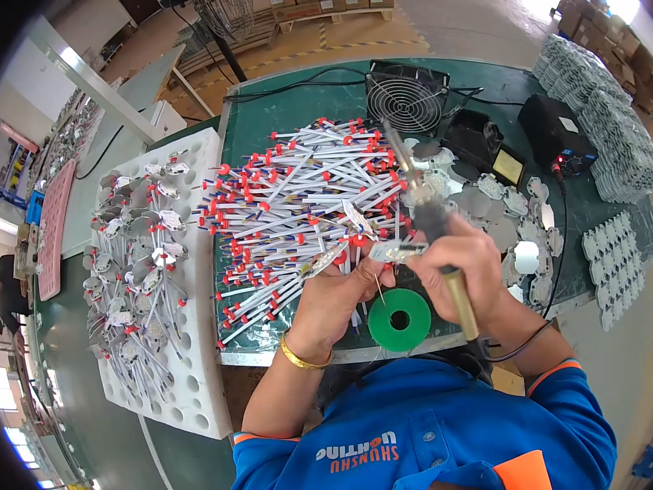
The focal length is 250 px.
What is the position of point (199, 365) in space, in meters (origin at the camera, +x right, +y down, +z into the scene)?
(-0.194, 0.178, 0.309)

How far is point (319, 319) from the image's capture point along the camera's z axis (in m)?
0.214

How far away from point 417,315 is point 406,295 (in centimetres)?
2.6

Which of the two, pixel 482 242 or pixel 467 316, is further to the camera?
pixel 467 316

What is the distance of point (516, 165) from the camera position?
321 millimetres

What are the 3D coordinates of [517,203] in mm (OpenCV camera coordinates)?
(291, -66, 299)

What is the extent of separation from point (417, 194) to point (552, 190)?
28.1 cm

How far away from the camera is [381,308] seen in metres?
0.258

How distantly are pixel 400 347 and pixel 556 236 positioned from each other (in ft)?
1.108

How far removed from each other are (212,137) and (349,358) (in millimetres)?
453

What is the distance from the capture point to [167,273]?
1.072ft

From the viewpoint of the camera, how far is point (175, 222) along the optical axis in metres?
0.350

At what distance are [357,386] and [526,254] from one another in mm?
346

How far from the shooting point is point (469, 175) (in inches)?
12.90

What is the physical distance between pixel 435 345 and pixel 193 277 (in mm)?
367

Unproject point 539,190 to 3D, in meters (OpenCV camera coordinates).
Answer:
(0.376, -0.101, 0.316)

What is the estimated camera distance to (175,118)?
0.623m

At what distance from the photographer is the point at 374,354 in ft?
1.015

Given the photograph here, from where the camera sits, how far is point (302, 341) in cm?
22.0
